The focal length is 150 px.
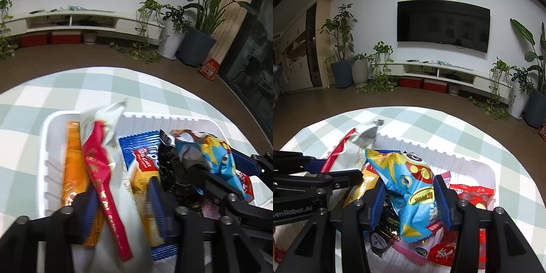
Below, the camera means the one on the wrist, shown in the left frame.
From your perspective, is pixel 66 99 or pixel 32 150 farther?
pixel 66 99

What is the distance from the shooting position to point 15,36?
104.2 centimetres

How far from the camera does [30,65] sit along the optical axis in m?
1.064

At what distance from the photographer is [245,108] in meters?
1.996

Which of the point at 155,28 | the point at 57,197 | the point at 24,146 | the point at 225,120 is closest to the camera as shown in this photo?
the point at 57,197

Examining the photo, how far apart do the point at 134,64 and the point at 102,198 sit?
1565 mm

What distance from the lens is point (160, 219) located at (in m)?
0.078

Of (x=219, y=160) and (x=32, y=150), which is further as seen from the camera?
(x=32, y=150)

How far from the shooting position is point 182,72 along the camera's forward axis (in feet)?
5.762

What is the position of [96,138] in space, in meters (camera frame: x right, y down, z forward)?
(-0.031, 0.002, 0.117)

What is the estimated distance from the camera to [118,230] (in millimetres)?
90

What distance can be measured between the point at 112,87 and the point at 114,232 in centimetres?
24.7

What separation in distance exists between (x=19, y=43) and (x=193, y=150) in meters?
2.003

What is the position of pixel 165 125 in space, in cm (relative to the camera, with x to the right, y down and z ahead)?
(4.3, -1.7, 23.1)

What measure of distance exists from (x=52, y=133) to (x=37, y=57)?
5.170 feet

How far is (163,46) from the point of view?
1758 mm

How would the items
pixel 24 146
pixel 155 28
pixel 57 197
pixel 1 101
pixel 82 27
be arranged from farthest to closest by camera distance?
pixel 155 28 → pixel 82 27 → pixel 1 101 → pixel 24 146 → pixel 57 197

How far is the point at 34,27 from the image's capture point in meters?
1.070

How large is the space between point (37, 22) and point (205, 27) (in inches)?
85.08

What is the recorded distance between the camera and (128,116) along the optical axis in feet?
0.663

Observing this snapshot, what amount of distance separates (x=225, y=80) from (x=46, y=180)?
2901 millimetres

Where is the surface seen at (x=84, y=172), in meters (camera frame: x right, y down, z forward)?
(-0.047, 0.033, 0.134)

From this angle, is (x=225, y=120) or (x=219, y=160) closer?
(x=219, y=160)
